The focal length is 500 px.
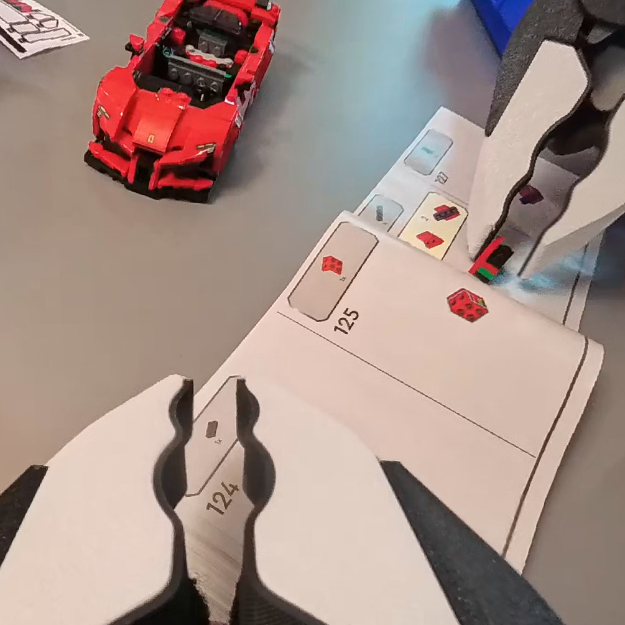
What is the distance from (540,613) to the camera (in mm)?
68

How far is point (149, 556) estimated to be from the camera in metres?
0.07

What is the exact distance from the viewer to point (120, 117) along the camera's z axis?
0.24m

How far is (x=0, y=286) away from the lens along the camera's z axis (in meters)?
0.18

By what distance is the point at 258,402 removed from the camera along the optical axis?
0.365 ft

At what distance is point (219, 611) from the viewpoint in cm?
13.2

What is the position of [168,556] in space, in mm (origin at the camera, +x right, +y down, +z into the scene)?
(-22, 37, 68)

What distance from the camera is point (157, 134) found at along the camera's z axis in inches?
9.63

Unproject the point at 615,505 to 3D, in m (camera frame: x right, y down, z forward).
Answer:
(0.117, 0.079, 0.215)

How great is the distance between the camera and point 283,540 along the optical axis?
7.4 centimetres

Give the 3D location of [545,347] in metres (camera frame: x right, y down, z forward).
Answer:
(0.092, 0.018, 0.232)

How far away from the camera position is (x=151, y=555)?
2.67 inches
